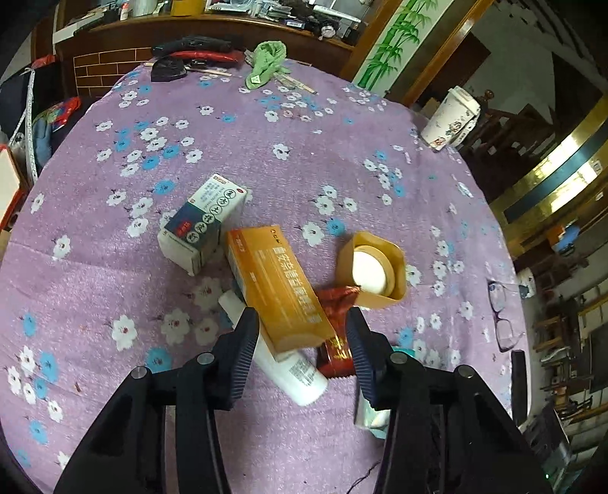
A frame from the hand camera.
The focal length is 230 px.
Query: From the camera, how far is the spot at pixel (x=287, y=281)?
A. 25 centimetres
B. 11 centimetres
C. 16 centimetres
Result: C.
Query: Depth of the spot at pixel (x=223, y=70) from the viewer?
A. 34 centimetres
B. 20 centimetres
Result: A.
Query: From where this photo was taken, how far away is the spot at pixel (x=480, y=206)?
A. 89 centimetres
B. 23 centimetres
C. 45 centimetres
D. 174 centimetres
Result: C.
